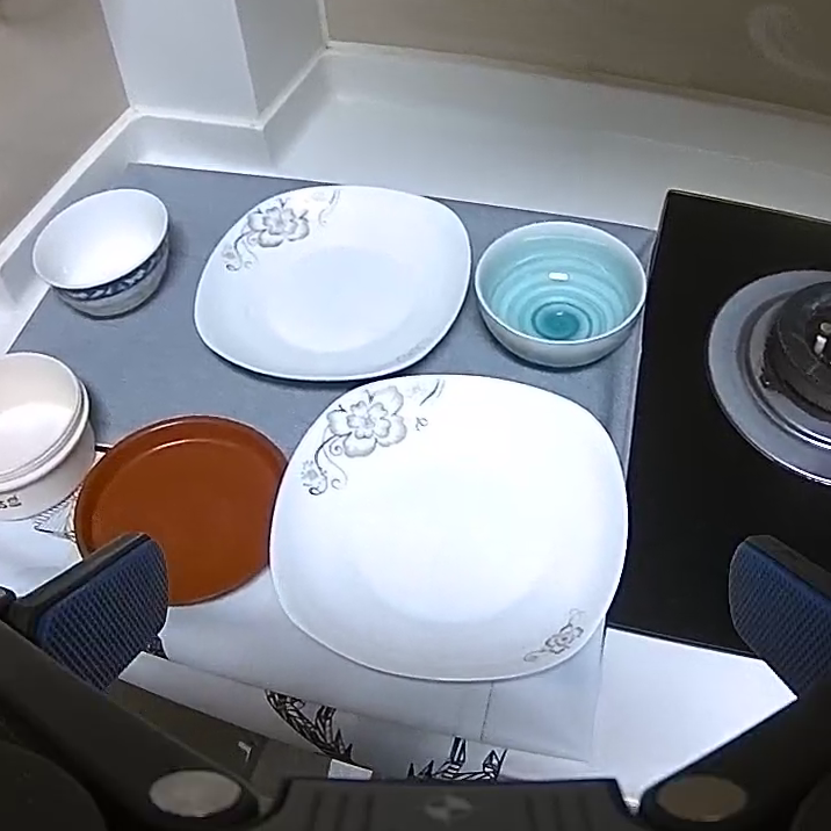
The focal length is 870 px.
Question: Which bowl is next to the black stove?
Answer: The teal bowl is next to the black stove.

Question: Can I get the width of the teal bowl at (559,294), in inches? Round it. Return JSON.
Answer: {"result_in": 5}

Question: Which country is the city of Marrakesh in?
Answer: Morocco

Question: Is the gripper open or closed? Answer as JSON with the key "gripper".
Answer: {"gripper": "open"}

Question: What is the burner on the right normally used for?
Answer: Heating and cooking food

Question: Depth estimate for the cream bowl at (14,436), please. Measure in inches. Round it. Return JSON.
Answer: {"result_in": 22}

